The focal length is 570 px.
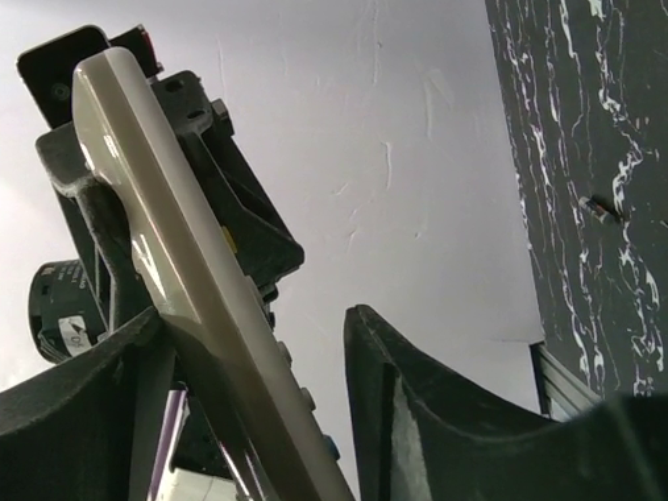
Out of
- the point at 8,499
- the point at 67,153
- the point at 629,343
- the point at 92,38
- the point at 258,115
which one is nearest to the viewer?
the point at 8,499

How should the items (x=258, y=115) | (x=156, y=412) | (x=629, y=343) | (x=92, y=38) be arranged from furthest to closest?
(x=258, y=115) → (x=629, y=343) → (x=92, y=38) → (x=156, y=412)

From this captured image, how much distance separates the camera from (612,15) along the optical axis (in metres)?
0.409

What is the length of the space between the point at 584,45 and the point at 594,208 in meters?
0.129

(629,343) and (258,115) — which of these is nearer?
(629,343)

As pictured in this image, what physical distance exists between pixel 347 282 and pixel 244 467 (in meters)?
0.624

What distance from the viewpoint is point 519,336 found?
0.753m

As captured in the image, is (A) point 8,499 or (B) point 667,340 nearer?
(A) point 8,499

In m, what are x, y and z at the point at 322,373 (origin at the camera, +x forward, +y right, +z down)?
(0.763, -0.017, 0.164)

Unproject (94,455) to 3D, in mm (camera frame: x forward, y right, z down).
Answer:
(80, -35, 30)

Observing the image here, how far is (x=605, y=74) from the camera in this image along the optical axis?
17.12 inches

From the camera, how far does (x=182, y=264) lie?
0.121 metres

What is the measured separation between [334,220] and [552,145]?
0.907 ft

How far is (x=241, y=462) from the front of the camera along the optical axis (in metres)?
0.122

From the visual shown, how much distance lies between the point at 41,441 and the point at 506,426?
0.056 metres

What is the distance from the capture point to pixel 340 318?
0.752m

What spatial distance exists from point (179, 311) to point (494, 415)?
2.90 inches

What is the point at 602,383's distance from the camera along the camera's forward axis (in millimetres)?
566

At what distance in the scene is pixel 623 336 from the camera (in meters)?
0.497

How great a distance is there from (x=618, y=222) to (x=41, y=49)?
42.1 cm

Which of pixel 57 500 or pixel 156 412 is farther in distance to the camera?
pixel 156 412

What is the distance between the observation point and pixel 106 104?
0.431 feet

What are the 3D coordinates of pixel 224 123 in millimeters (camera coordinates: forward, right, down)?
(242, -47, -55)
